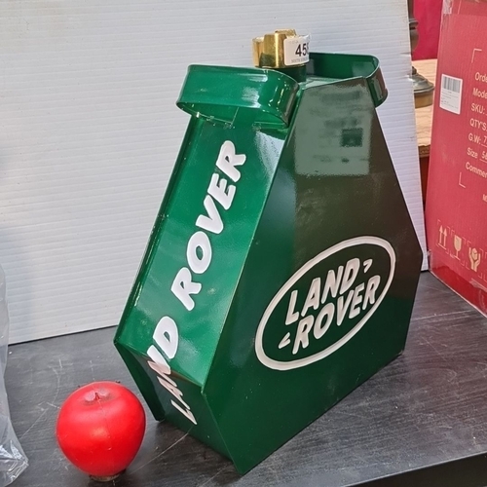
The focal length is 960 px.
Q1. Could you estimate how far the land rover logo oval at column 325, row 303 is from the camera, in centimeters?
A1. About 76.9 cm

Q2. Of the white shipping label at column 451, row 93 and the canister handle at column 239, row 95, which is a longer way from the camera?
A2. The white shipping label

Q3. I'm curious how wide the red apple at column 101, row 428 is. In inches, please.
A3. About 2.5 in

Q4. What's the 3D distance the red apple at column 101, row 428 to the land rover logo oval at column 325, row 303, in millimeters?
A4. About 203 mm

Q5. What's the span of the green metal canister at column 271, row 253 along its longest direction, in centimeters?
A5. About 32.5 cm

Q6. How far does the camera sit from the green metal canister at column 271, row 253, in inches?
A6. About 27.7 in

